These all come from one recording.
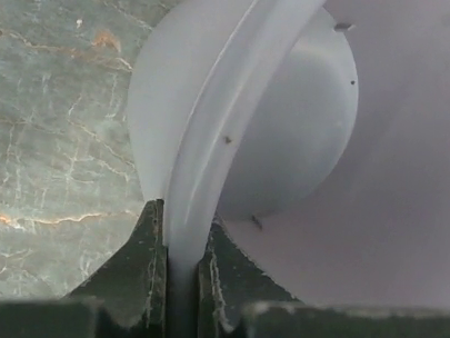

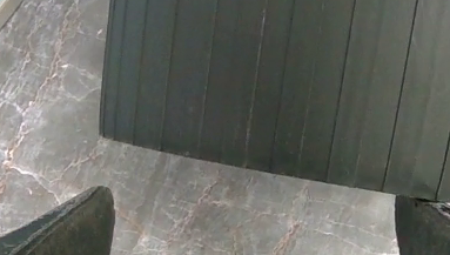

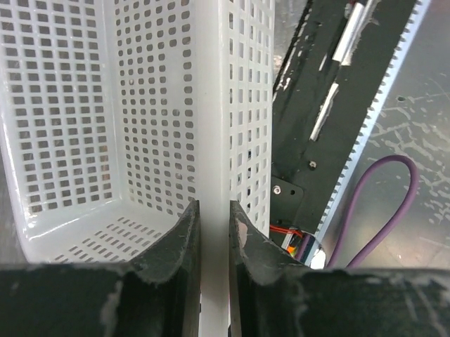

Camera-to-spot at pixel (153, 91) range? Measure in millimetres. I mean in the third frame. 274 mm or so.
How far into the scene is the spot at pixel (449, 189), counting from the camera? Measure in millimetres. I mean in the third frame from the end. Close to 203 mm.
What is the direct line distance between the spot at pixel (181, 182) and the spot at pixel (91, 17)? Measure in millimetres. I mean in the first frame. It comes to 262 mm.
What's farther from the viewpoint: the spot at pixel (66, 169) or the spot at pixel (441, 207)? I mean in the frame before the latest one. The spot at pixel (66, 169) is more distant.
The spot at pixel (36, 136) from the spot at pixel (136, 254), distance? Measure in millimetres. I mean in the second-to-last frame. Around 94 mm.
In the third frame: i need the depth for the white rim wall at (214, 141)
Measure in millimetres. About 138 mm from the camera.
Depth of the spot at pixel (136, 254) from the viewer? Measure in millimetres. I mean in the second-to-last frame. Roughly 301 mm.
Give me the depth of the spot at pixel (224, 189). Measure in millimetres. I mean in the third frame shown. 141 mm.
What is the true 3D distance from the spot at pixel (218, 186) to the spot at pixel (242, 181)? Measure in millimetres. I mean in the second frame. Somewhere around 14 mm.
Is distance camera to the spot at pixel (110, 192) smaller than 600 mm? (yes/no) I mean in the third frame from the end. Yes.
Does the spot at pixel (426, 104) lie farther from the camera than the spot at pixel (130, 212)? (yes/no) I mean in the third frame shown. Yes.
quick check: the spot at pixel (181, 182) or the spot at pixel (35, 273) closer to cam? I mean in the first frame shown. Going with the spot at pixel (181, 182).
